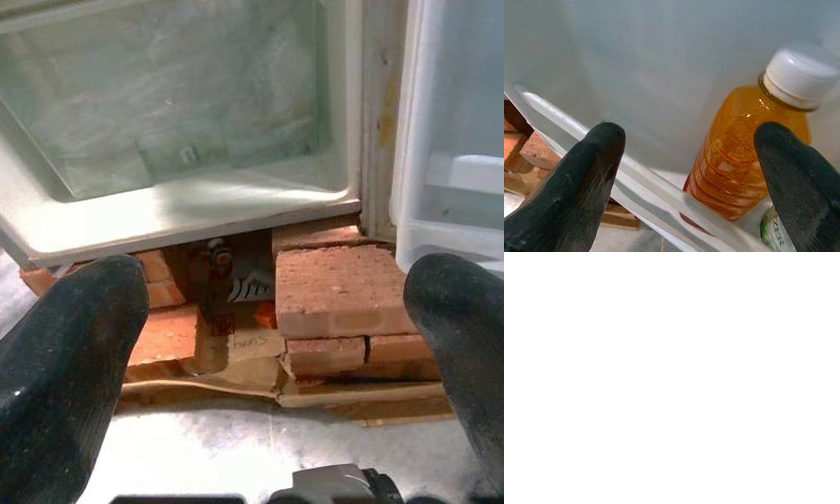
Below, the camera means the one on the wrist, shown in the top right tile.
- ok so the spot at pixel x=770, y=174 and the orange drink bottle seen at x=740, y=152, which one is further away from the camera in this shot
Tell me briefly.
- The more distant is the orange drink bottle seen at x=740, y=152.
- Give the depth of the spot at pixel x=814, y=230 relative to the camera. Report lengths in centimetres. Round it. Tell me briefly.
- Roughly 6cm.
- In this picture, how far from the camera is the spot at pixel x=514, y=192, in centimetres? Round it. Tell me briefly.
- 48cm from the camera.
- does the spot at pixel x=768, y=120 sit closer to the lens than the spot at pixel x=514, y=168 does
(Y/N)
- Y
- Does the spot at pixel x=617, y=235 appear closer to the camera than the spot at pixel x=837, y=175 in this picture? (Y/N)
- N
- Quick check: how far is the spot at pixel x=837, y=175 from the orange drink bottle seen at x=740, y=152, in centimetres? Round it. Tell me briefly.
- It's about 6cm.
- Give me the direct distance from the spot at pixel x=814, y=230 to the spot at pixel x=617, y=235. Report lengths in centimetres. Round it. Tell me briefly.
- Somewhere around 53cm.
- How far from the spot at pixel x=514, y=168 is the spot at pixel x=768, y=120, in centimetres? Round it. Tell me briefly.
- That's roughly 65cm.
